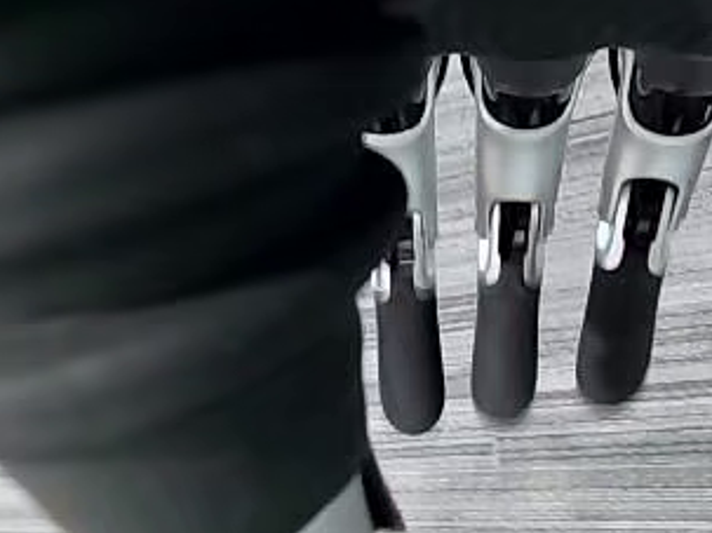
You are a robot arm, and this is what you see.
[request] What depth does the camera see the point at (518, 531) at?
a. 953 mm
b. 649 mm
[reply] b
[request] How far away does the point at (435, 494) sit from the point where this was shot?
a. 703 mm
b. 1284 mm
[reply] a
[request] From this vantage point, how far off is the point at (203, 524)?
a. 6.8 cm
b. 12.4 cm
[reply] a
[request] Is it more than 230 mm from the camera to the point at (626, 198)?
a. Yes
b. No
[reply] b
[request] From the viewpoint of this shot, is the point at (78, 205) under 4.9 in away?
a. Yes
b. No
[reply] a
